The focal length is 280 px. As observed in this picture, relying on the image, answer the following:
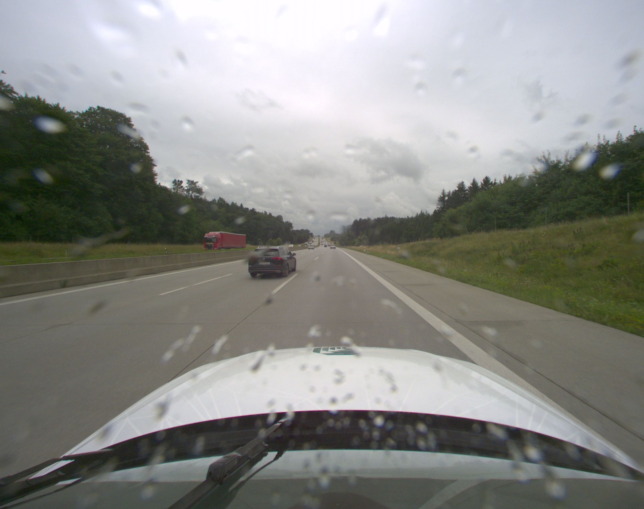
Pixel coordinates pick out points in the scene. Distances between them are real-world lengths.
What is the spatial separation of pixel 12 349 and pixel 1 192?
52885 mm

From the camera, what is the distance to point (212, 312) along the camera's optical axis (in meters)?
6.50

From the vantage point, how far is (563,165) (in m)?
34.5

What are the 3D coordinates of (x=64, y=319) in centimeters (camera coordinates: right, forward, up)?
(-540, 609, -134)

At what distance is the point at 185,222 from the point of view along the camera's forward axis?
7759 cm

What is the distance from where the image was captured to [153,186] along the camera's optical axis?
203 ft

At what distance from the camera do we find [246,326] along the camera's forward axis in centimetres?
531

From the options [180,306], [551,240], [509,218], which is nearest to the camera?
[180,306]

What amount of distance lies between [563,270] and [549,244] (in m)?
3.90

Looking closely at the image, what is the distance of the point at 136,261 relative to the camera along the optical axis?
15.0m

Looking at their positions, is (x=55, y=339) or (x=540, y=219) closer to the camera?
(x=55, y=339)

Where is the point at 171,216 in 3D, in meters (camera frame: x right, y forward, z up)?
(-37.19, 69.64, 9.27)

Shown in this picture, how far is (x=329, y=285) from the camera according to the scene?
10.2 meters

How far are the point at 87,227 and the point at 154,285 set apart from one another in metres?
52.7

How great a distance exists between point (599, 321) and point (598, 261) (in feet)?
26.6

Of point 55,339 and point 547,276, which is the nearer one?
point 55,339

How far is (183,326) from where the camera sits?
17.6 feet

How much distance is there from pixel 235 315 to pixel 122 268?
36.9ft

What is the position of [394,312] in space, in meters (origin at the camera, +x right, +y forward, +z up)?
(1.61, 6.11, -1.26)

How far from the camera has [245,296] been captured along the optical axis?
833 centimetres

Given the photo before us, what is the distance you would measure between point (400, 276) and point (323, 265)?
27.3 feet

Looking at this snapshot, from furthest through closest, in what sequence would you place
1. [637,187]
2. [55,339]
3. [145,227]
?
[145,227]
[637,187]
[55,339]
